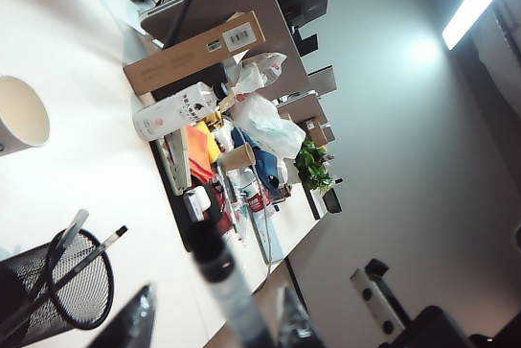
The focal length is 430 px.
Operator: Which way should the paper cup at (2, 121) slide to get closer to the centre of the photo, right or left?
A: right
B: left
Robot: A
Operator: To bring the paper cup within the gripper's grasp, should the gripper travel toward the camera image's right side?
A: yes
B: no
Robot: B
